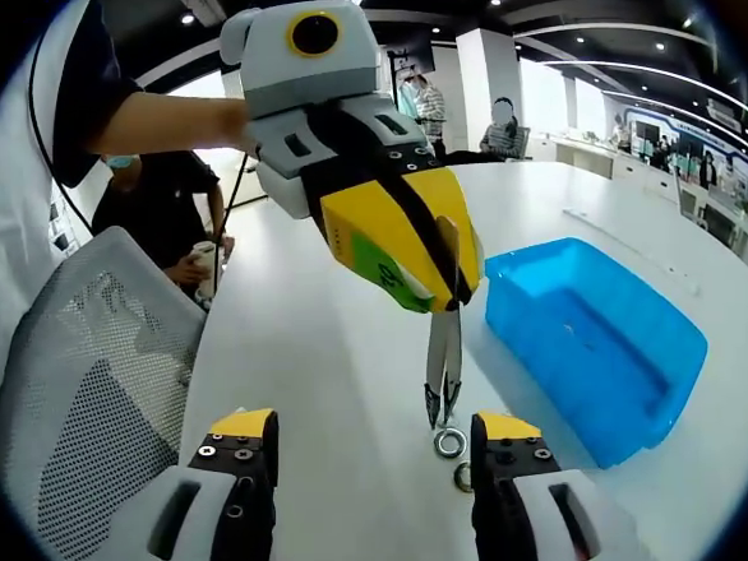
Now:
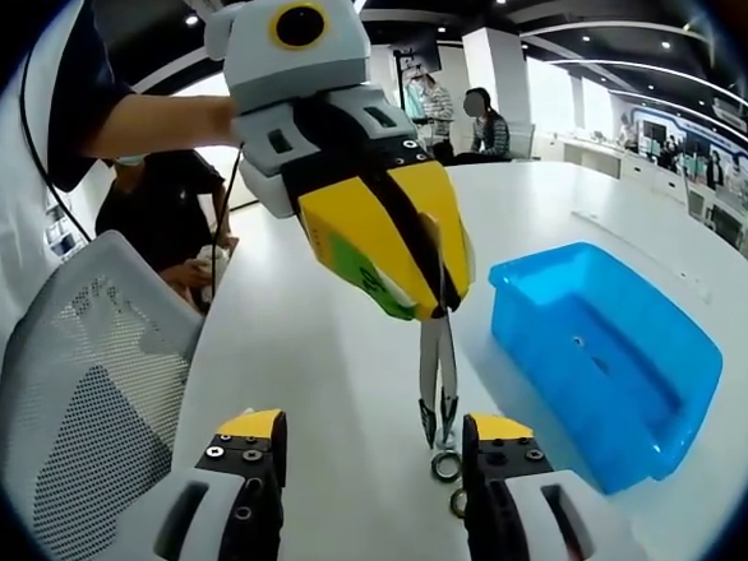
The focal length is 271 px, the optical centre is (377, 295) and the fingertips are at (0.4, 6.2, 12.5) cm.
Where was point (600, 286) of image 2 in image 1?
[589, 278]
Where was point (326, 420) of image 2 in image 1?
[330, 406]
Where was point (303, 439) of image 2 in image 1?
[306, 425]
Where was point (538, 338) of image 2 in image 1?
[531, 327]
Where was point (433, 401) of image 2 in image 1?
[438, 386]
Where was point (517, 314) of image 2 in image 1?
[510, 304]
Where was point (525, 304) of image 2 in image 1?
[518, 295]
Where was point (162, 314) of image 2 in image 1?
[166, 309]
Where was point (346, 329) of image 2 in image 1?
[349, 322]
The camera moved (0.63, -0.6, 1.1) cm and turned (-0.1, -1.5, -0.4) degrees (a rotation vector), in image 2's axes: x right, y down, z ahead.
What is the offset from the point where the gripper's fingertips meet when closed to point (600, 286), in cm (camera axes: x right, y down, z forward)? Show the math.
Same point in image 1: (589, 278)
Lens distortion: too large to triangulate
Estimated depth ≈ 17.5 cm
Right of the camera ≈ 19.3 cm
Down from the camera ≈ -0.8 cm
From the fingertips = (right, down, depth) - fingertips = (19.3, -0.8, 17.5) - (0.4, 6.2, 12.5) = (18.9, -7.0, 5.0) cm
Between the fingers? no
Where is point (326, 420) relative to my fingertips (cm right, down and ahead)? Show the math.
Same point in image 1: (330, 406)
Lens distortion: too large to triangulate
Estimated depth ≈ 15.3 cm
Right of the camera ≈ -3.2 cm
Down from the camera ≈ 7.8 cm
From the fingertips = (right, down, depth) - fingertips = (-3.2, 7.8, 15.3) - (0.4, 6.2, 12.5) = (-3.6, 1.6, 2.8) cm
Between the fingers? no
